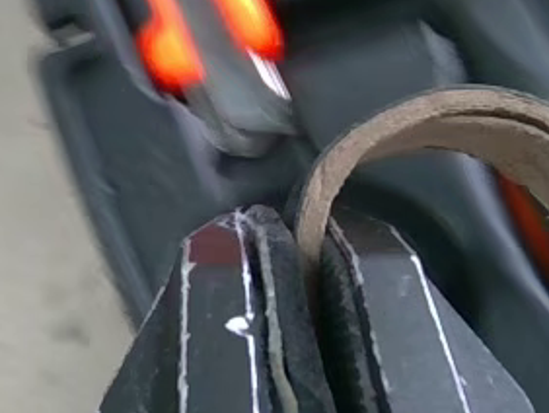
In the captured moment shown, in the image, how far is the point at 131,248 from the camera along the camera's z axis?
0.518ft

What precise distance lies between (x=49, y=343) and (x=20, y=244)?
26 millimetres

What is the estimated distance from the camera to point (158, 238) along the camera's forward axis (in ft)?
0.525

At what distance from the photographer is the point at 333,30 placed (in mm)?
182

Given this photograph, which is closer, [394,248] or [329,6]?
[394,248]

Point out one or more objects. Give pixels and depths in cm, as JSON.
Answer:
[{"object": "small dark round roll", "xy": [468, 117], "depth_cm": 9.8}]

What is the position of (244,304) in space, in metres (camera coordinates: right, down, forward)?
(-0.003, 0.009, 0.070)

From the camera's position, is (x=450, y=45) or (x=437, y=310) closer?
(x=437, y=310)

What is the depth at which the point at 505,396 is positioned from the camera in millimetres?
65

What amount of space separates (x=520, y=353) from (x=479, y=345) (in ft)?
0.292

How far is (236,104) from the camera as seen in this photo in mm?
172

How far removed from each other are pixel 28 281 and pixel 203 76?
0.065 metres

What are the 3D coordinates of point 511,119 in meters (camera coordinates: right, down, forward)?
(0.029, -0.011, 0.098)

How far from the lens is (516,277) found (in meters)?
0.158

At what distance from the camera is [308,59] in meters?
0.179

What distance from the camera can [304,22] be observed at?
184 millimetres

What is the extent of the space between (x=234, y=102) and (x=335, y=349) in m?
0.108
